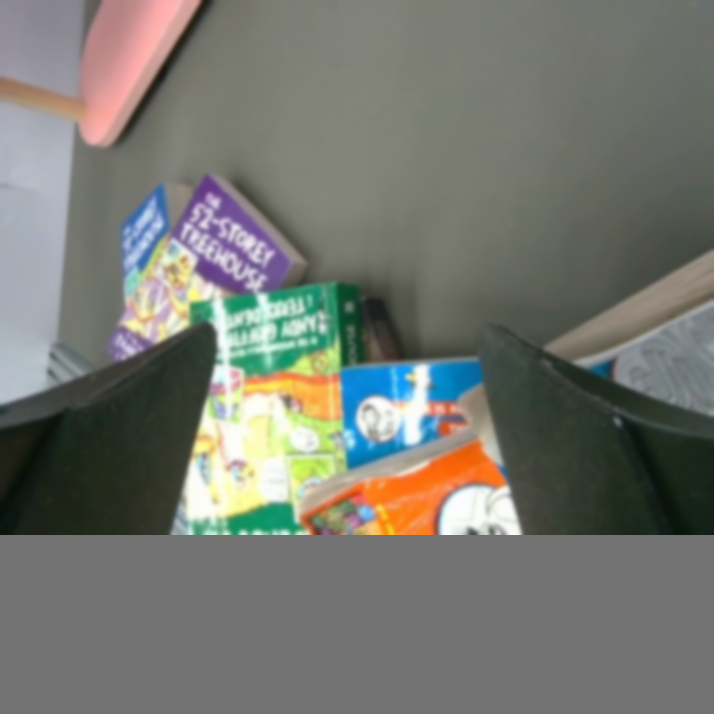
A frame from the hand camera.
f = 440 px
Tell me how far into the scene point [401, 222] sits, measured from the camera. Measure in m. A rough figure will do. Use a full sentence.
Point [401, 222] is at a depth of 0.27 meters.
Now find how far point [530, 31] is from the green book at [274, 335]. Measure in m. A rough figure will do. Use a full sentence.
The estimated distance from point [530, 31] to the green book at [274, 335] is 0.22 meters.
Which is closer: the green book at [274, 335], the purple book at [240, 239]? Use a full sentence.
Of the purple book at [240, 239] and the green book at [274, 335], the one nearer the lens is the green book.
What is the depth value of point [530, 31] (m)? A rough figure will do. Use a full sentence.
The depth at point [530, 31] is 0.22 meters.
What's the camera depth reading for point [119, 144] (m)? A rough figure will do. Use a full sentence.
Along the camera's viewing axis, point [119, 144] is 0.58 meters out.
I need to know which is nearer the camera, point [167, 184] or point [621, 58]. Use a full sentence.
Of point [167, 184] and point [621, 58], the camera is closer to point [621, 58].
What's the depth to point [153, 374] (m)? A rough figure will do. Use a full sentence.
The depth of point [153, 374] is 0.10 meters.
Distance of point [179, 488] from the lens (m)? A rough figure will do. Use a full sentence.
From the lens, point [179, 488] is about 0.12 meters away.
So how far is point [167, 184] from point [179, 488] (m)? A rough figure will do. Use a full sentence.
Measured point to point, point [167, 184] and point [179, 488] are 0.37 meters apart.
